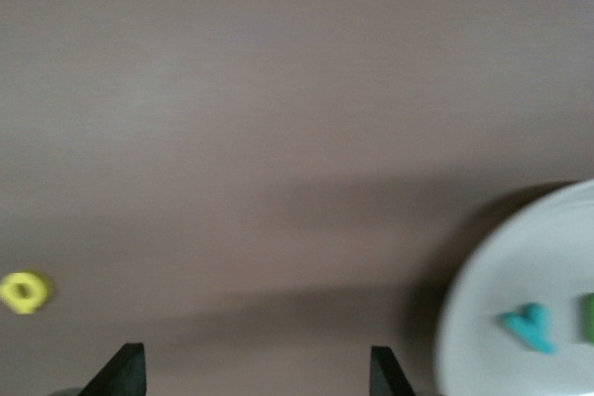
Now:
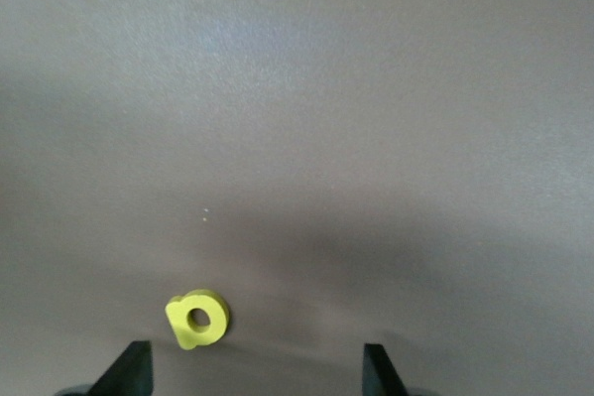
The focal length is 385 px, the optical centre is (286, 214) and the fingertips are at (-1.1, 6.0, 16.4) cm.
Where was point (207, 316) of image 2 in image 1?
[31, 287]
